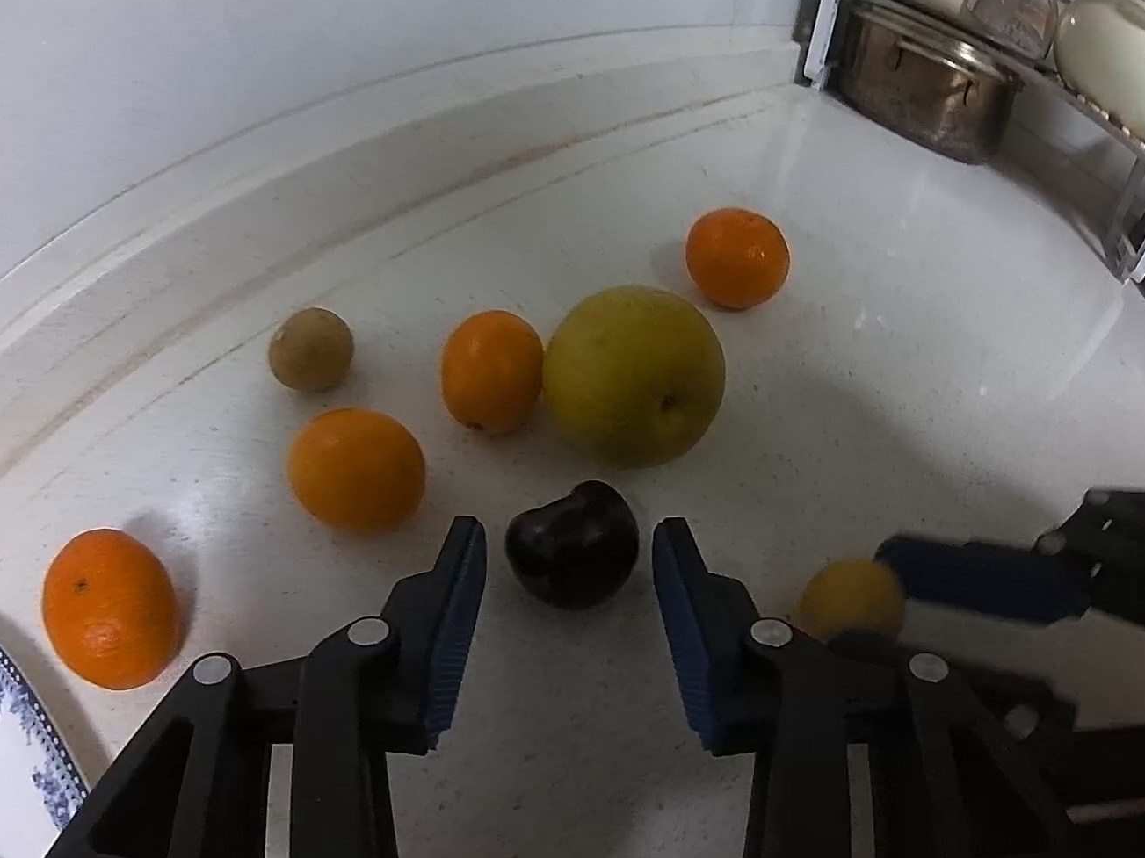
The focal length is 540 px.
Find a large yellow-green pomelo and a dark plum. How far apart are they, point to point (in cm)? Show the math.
Large yellow-green pomelo: pixel (634, 388), depth ≈ 12.2 cm
Dark plum: pixel (573, 545), depth ≈ 10.8 cm
Difference across the image ≈ 3.5 cm
Depth difference = 12.2 - 10.8 = 1.4 cm
Total distance = √(difference across the image² + depth difference²) = √(3.5² + 1.4²) = 3.8 cm
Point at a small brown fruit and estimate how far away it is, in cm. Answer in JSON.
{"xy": [311, 349], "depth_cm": 14.9}
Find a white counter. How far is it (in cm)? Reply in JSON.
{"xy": [883, 342], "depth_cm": 19.5}
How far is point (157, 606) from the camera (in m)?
0.093
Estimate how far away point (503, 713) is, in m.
0.106
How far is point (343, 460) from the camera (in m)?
0.117
